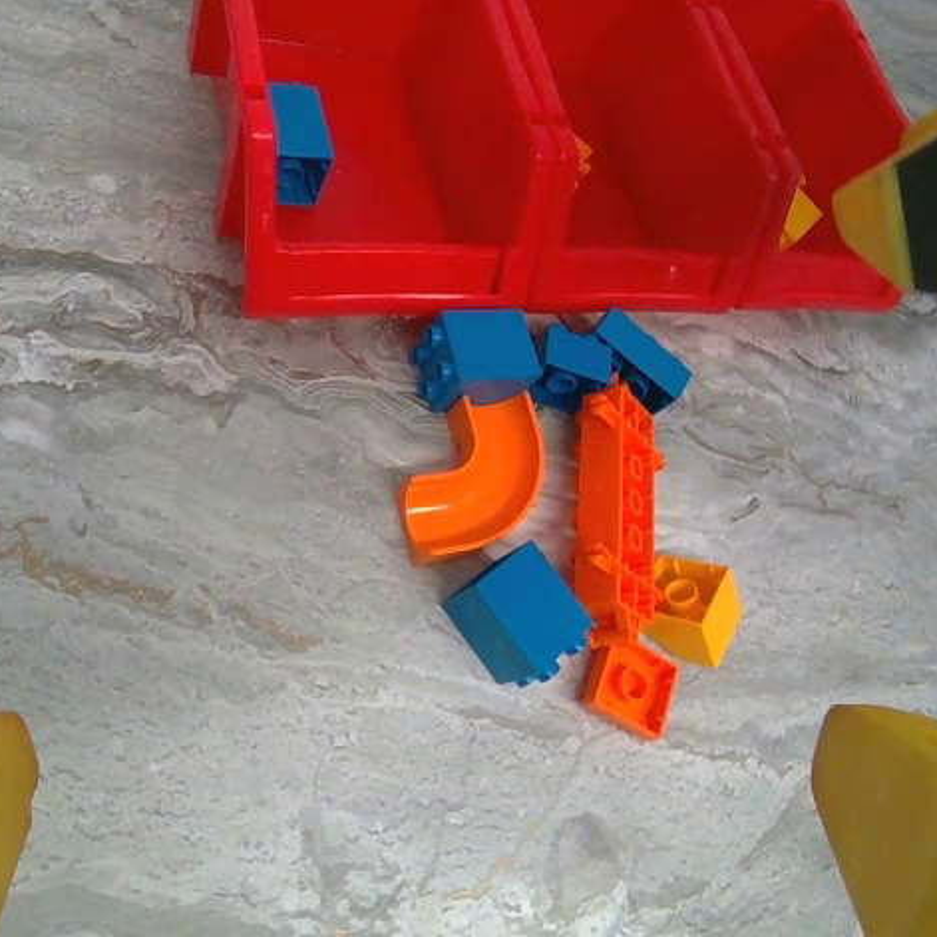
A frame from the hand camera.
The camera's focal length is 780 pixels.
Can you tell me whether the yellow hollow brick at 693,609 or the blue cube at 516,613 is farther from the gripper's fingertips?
yellow hollow brick

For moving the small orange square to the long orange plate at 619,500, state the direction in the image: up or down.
up

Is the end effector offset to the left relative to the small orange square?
yep

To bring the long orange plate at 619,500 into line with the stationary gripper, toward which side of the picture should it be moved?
left

